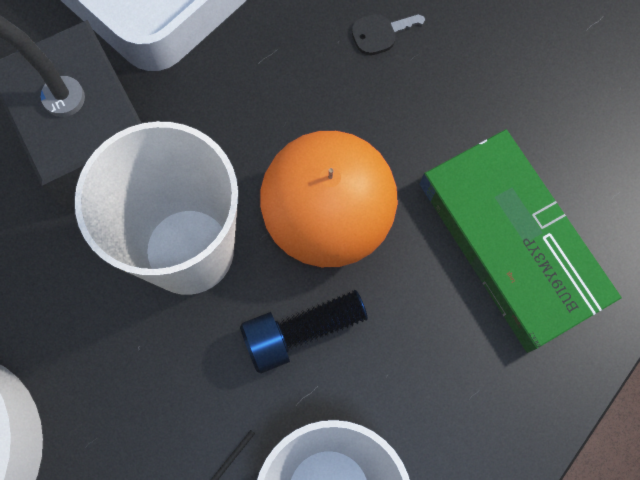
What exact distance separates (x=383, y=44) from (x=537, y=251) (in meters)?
0.172

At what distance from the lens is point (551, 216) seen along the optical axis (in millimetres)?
447

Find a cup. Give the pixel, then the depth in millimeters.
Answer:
(161, 206), 447 millimeters

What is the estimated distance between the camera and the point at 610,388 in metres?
0.441

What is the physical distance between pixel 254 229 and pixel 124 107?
0.349 feet

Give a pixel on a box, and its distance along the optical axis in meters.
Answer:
(518, 240), 0.443 meters

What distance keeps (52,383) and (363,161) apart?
0.223 metres

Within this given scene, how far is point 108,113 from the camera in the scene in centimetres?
42.5

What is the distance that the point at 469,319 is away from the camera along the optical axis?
1.479 ft

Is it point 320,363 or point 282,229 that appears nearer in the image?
point 282,229

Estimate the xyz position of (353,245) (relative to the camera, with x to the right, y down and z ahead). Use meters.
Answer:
(0.018, 0.003, 0.406)

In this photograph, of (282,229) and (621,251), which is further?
(621,251)

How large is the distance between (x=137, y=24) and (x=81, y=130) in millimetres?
114

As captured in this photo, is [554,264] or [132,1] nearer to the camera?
[554,264]

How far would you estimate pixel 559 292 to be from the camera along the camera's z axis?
0.434m

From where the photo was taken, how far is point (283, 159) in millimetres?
411

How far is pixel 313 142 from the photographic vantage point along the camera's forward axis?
409 mm

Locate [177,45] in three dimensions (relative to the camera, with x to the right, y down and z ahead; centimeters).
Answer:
(-9.2, -12.5, 48.0)

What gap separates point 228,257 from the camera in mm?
420
